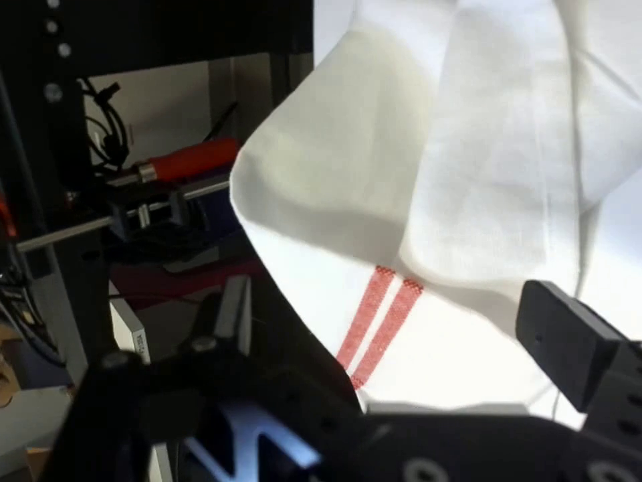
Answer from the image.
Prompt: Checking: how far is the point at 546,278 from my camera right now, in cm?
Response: 21.5

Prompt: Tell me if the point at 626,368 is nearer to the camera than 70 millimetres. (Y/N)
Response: N.

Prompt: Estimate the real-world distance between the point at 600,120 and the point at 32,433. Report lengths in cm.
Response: 167.3

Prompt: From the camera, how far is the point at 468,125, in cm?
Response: 21.9

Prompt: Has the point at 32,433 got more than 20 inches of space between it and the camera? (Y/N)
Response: Y.

